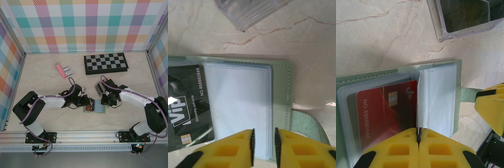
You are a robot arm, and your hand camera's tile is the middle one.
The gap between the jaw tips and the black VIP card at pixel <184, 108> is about 8 centimetres.
